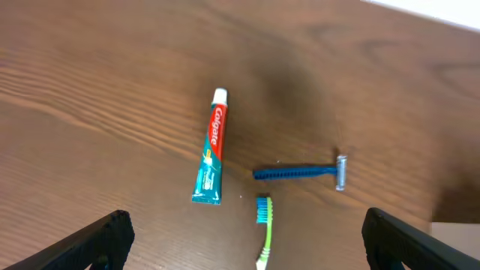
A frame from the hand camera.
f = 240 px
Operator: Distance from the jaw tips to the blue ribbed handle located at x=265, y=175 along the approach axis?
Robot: 18.0 centimeters
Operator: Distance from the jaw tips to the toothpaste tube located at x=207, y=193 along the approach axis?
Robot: 15.9 centimeters
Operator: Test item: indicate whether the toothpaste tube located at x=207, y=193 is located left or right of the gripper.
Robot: left
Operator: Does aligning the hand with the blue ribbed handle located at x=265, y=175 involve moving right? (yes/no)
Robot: yes
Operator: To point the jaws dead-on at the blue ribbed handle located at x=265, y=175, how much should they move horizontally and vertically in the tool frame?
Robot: right: 3.0 centimeters / down: 10.5 centimeters
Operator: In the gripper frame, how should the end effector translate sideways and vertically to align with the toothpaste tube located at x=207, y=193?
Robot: left: 4.1 centimeters / down: 11.7 centimeters
